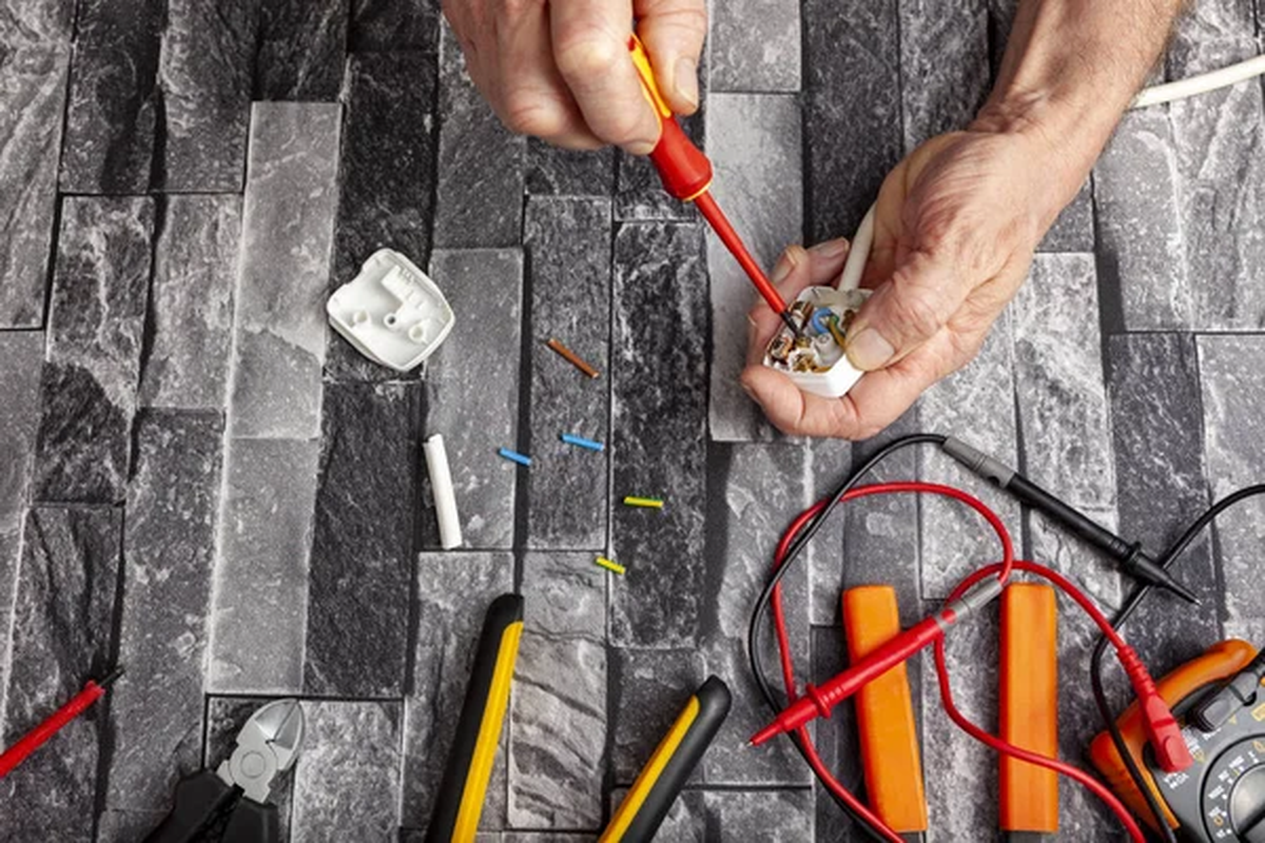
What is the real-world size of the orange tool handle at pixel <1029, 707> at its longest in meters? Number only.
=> 0.107
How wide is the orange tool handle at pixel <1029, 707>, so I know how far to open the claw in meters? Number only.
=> 0.024
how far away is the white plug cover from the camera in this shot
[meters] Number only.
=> 0.657
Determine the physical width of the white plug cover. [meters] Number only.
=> 0.052
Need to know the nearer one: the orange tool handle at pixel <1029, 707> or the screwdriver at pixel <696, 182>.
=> screwdriver
